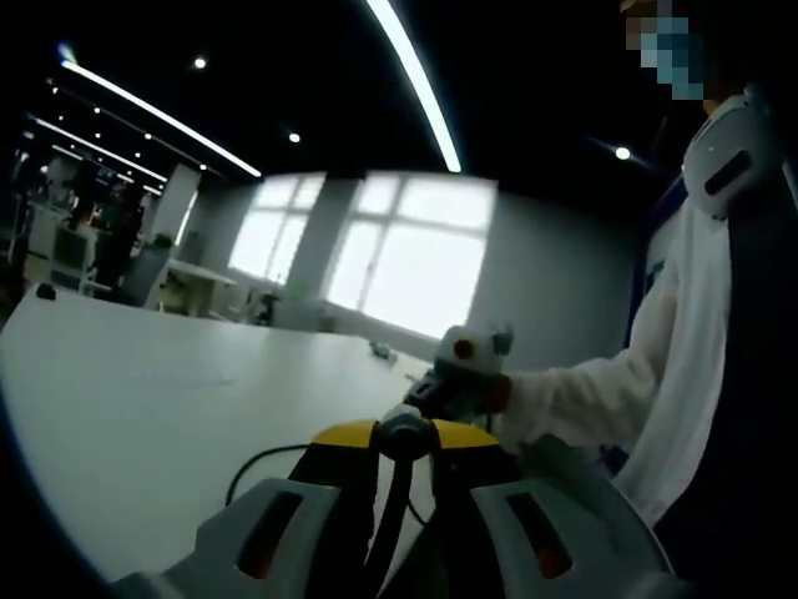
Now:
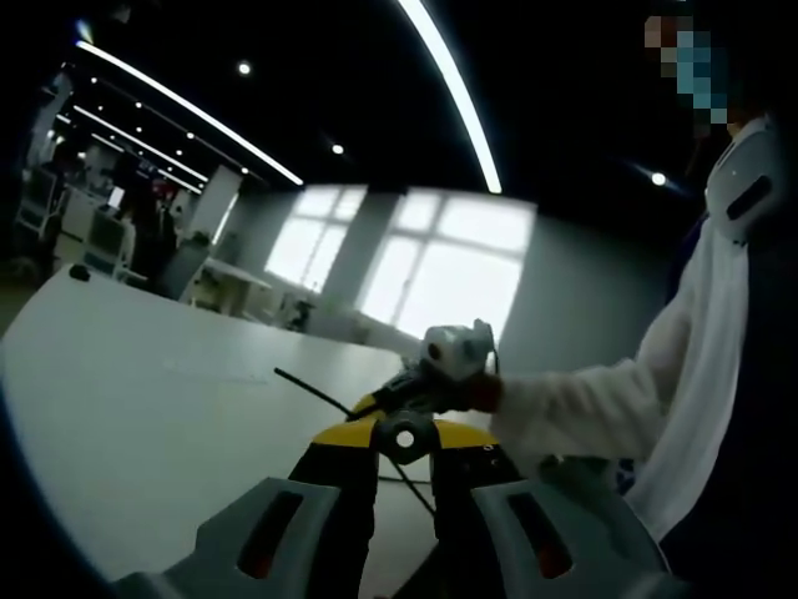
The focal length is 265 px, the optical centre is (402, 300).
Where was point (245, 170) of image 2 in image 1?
[203, 166]
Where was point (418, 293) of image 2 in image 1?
[382, 277]
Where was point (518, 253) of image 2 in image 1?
[480, 231]
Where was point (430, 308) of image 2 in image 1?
[395, 291]
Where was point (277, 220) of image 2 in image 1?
[237, 214]
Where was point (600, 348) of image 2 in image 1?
[569, 320]
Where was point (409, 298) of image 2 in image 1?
[374, 283]
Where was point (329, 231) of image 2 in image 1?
[290, 221]
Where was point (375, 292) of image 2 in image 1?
[339, 279]
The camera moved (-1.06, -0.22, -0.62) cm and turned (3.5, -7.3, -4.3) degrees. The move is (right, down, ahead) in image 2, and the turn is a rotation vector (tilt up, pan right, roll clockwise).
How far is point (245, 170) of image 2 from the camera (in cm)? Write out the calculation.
Match in image 1: (203, 166)
Lens distortion: too large to triangulate
Depth ≈ 397.0 cm
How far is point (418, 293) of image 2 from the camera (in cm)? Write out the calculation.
Match in image 1: (382, 277)
Lens distortion: small
Corrected for the turn = (382, 277) rotated by (-3.5, 7.3, 4.3) degrees = (417, 293)
Parallax in x = 417 - 418 = -1 px, too small to triangulate
Depth ≈ 279.3 cm
